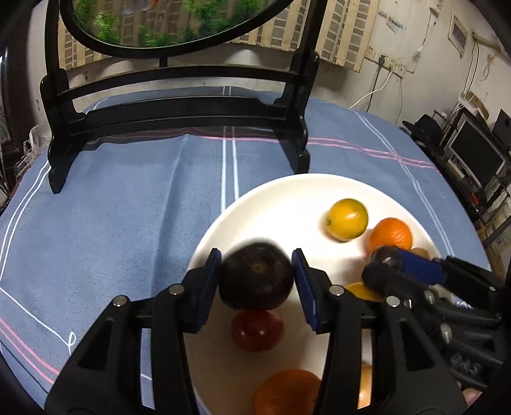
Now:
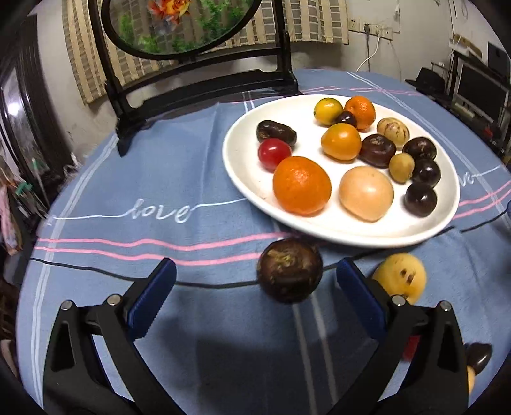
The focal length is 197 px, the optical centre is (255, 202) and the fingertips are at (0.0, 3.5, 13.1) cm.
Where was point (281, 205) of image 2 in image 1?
out of view
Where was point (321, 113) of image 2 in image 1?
[337, 224]
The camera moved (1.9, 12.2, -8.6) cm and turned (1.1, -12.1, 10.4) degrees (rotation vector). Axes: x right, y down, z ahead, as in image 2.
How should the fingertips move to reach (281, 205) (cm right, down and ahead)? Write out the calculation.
Same point in image 1: out of view, so can't triangulate
Depth by eye: about 14.0 cm
Right of the camera = (x - centre x) * depth / focal length = (281 - 255) * 14.0 / 197 = 1.8 cm
Down from the camera = (y - centre y) * depth / focal length = (205 - 202) * 14.0 / 197 = 0.2 cm
From the fingertips = (right, down, depth) - fingertips = (1.8, 0.2, 14.0) - (0.0, 3.5, 13.1) = (1.8, -3.3, 0.9) cm
Between the fingers? no
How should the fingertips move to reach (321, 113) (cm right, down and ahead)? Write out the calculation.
Same point in image 1: (337, 224)
Lens distortion: too large to triangulate
Depth by eye: about 22.4 cm
Right of the camera: about 8.4 cm
Down from the camera: about -11.5 cm
From the fingertips = (right, down, depth) - fingertips = (8.4, -11.5, 22.4) - (0.0, 3.5, 13.1) = (8.4, -15.0, 9.3) cm
Between the fingers? no
